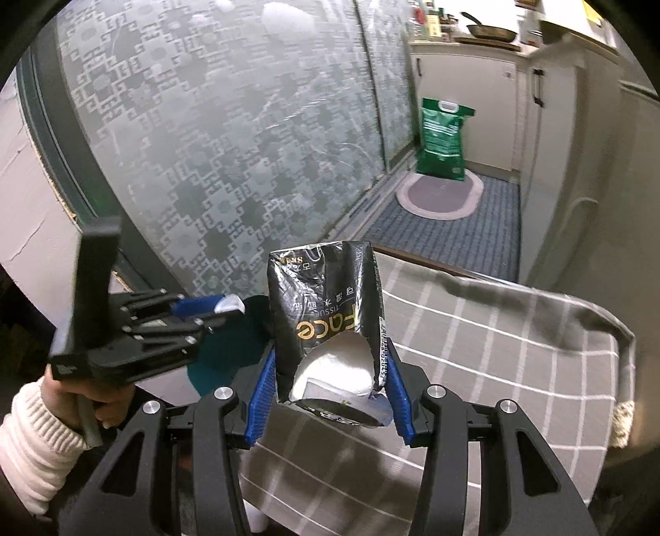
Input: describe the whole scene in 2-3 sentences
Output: Two black gripper jaws with blue pads hold a black plastic package above a grey checked cloth, and a hand in a white knit sleeve holds another black device on the left. Beyond a patterned glass panel is a kitchen area with white cupboards, a pan on the counter and a green bag on the floor by an oval mat.
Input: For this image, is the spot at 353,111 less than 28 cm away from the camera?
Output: No
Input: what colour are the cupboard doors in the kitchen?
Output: White
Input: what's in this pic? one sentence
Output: A black gripper with blue pads holds a black plastic package with gold lettering over a checked cloth, with a kitchen area visible behind.
